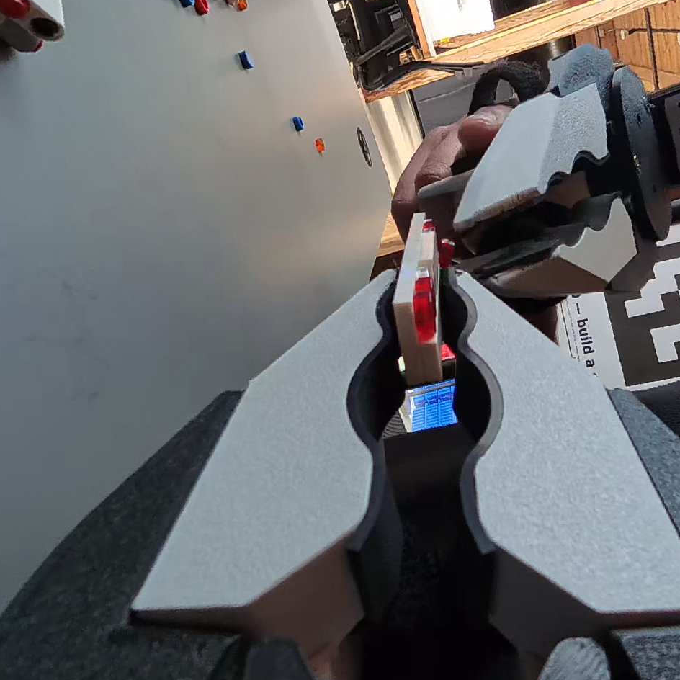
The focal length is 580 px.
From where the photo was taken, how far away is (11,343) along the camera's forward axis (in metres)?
0.123

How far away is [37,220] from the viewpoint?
0.139 meters

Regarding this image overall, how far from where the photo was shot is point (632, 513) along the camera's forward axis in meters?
0.070

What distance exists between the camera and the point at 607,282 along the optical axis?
182 mm

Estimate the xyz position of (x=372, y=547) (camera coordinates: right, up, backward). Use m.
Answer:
(0.005, -0.026, -0.072)

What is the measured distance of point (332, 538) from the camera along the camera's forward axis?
0.237ft

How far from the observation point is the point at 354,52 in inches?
128.06

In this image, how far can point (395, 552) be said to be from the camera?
81mm

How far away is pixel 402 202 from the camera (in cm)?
24.4

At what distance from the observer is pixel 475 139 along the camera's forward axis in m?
0.219
